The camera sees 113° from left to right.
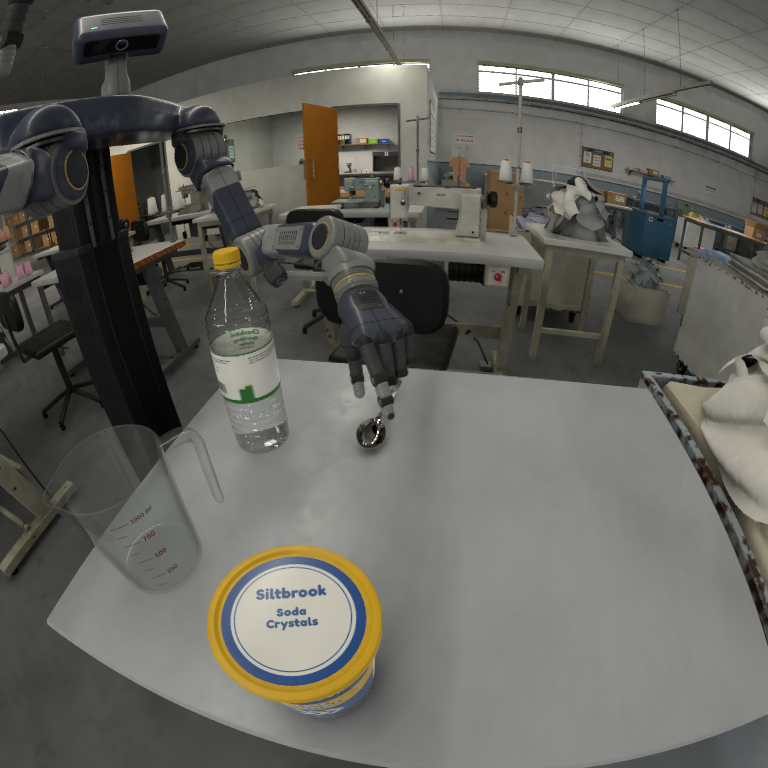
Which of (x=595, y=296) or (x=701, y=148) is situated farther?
(x=701, y=148)

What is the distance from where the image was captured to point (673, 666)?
0.226 m

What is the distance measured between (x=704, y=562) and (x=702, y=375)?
210.1 centimetres

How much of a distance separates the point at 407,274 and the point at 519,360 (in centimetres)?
146.8

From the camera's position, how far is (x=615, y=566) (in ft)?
1.111

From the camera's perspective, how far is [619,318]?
2.885 meters

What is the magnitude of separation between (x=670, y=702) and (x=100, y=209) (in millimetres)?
1164

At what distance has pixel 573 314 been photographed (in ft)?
8.852

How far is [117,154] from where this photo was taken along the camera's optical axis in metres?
5.776

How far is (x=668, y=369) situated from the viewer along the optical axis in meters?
2.165

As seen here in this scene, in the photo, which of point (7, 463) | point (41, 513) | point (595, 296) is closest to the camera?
point (7, 463)

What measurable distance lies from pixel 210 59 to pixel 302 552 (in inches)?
493.16

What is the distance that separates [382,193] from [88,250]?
2.451m

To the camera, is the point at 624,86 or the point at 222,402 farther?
the point at 624,86

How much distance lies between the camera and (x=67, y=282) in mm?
621

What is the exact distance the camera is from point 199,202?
3.619 metres

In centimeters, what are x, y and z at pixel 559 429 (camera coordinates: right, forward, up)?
(26.4, 54.1, -6.8)

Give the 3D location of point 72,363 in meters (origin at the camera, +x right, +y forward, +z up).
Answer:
(-2.462, 2.377, 0.162)

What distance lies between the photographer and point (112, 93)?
0.445m

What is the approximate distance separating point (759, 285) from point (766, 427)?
5.564ft

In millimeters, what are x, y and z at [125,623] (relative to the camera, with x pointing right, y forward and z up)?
(-264, 281, -244)

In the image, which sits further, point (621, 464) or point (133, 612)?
point (621, 464)

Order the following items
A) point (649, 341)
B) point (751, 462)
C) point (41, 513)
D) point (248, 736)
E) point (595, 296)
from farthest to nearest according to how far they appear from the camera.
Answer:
1. point (595, 296)
2. point (649, 341)
3. point (41, 513)
4. point (248, 736)
5. point (751, 462)
